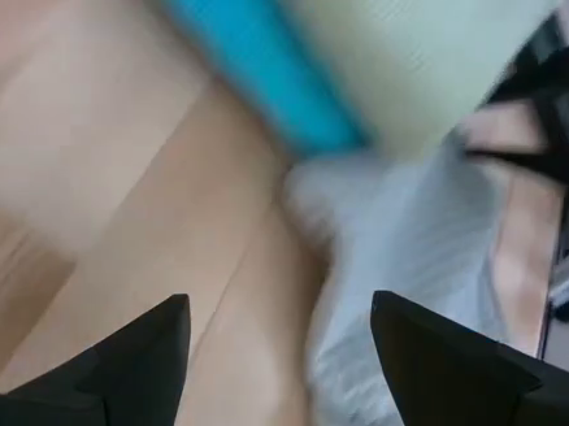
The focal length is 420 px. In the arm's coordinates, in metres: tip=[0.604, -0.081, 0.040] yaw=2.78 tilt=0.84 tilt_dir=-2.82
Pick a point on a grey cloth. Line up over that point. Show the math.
Grey cloth: at (364, 199)
Spot straight below the gripper: (210, 309)
Offset right in the picture: about 0.051 m
Offset up in the picture: about 0.040 m
Picture right, in the arm's axes = (cos(yaw), sin(yaw)) = (cos(2.78), sin(2.78)) = (-0.935, 0.354)
Picture up, in the arm's axes = (-sin(yaw), cos(yaw)) = (-0.354, -0.935)
Move = offset right * picture right + offset up * picture up = 0.051 * (-0.935, 0.354) + 0.040 * (-0.354, -0.935) = (-0.062, -0.019) m
Target = tip + move = (0.604, -0.081) + (-0.062, -0.019) = (0.542, -0.100) m
Length of the move = sqrt((-0.062)^2 + (-0.019)^2) = 0.065 m
Lined up before moving (within 0.02 m)? 0.065 >= 0.02, so no
